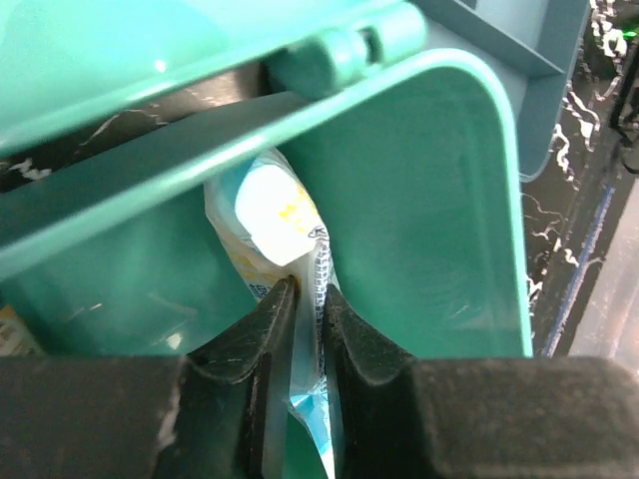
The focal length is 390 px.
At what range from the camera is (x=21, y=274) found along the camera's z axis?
0.14 meters

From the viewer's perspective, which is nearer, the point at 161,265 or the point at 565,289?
the point at 161,265

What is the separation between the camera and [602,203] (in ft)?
1.34

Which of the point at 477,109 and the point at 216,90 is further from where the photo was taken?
the point at 216,90

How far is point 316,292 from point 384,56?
3.07 inches

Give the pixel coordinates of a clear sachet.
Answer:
(268, 210)

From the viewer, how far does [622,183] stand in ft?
1.39

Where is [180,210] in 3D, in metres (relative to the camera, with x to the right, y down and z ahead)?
(-0.057, -0.014, 0.170)

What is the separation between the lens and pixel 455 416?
0.03m

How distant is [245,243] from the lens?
13.3cm

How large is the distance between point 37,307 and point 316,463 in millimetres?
123

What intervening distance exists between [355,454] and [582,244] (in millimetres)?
442

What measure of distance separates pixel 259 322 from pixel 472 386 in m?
0.07

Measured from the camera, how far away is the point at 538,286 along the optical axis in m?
0.37

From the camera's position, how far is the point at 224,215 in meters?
0.13

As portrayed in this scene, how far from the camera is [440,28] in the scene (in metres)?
0.23

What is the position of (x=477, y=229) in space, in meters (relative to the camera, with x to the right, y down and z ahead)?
(0.043, -0.003, 0.101)

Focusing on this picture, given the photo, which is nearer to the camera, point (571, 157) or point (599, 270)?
point (571, 157)
